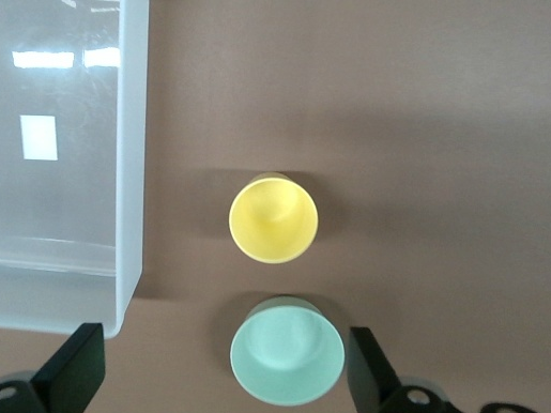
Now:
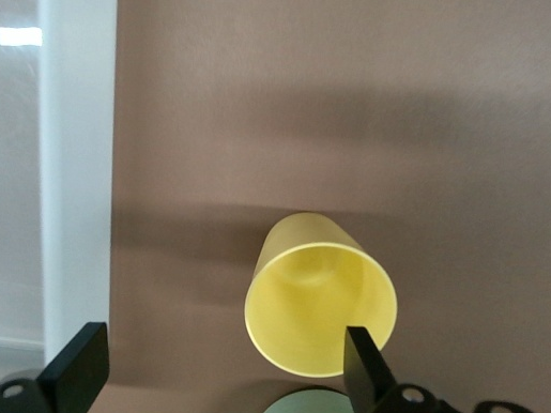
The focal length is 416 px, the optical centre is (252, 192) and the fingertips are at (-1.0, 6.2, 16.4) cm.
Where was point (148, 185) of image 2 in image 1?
[167, 156]
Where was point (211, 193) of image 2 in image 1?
[209, 160]
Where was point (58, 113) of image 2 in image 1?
[125, 110]
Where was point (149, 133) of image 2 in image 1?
[168, 123]
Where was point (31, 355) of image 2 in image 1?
[103, 280]
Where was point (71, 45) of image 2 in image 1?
[130, 72]
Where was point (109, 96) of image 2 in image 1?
[144, 100]
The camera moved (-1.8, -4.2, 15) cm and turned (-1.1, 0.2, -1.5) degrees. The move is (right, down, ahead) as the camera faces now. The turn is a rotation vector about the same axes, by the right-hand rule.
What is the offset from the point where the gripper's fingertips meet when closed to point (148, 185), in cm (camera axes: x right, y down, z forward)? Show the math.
Match in image 1: (167, 156)
Lens distortion: small
Without the rotation = (167, 156) rotated by (1.1, -0.2, 1.5) degrees = (166, 146)
Shift in y = 146 - 185 = -39 px
Pixels from centre = 146 - 192 = -46 px
Depth = (focal length * move down - pixels from centre * move ahead) / shift = (416 * (-4.2) - (-46) * 15) / (-39) = (-1747.2 - (-690)) / (-39) = -1057.2 / (-39) = 27.1 cm
Right of the camera = (x - centre x) * depth / focal length = (148 - 252) * 27.1 / 416 = -6.8 cm
Down from the camera = (y - centre y) * depth / focal length = (185 - 192) * 27.1 / 416 = -0.5 cm
Offset = (right, down, depth) - fingertips = (-6.8, -0.5, 27.1) - (-1.0, 6.2, 16.4) = (-5.8, -6.7, 10.7) cm
Between the fingers? no
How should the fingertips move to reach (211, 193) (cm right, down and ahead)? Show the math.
Match in image 1: (209, 160)
Lens distortion: small
Without the rotation = (209, 160) rotated by (1.1, -0.2, 1.5) degrees = (208, 151)
Shift in y = 151 - 193 = -42 px
Pixels from centre = 151 - 192 = -41 px
Depth = (focal length * move down - pixels from centre * move ahead) / shift = (416 * (-4.2) - (-41) * 15) / (-42) = (-1747.2 - (-615)) / (-42) = -1132.2 / (-42) = 27.0 cm
Right of the camera = (x - centre x) * depth / focal length = (211 - 252) * 27.0 / 416 = -2.7 cm
Down from the camera = (y - centre y) * depth / focal length = (193 - 192) * 27.0 / 416 = 0.1 cm
Offset = (right, down, depth) - fingertips = (-2.7, 0.1, 27.0) - (-1.0, 6.2, 16.4) = (-1.7, -6.1, 10.6) cm
Between the fingers? no
